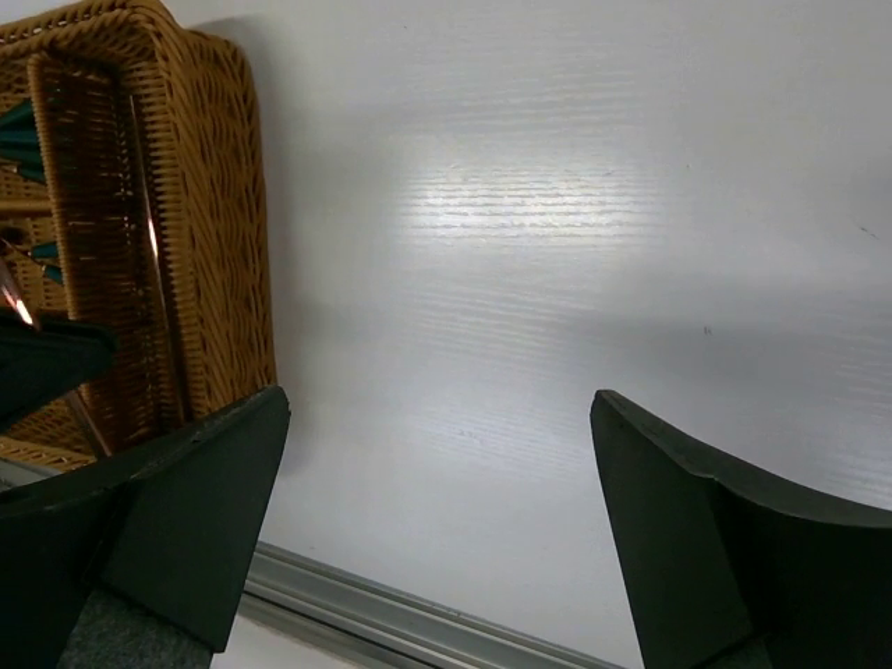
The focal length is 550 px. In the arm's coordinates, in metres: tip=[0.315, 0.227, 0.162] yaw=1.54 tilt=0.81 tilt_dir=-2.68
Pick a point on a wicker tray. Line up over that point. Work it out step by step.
Wicker tray: pixel (85, 56)
Going straight down, the gripper lands at: (575, 323)
Offset right in the picture ~ -0.309 m
Offset up in the picture ~ 0.155 m
Picture right, in the arm's axes = (cos(yaw), sin(yaw)) = (cos(1.54), sin(1.54)) = (0.031, 1.000)
Picture up, in the arm's axes = (-sin(yaw), cos(yaw)) = (-1.000, 0.031)
Move = offset right * picture right + offset up * picture up = -0.309 * (0.031, 1.000) + 0.155 * (-1.000, 0.031) = (-0.165, -0.304) m
Target = tip + move = (0.315, 0.227) + (-0.165, -0.304) = (0.150, -0.077) m
Distance to move = sqrt((-0.165)**2 + (-0.304)**2) = 0.346 m
Lined up to begin with (within 0.02 m)? 0.346 >= 0.02, so no
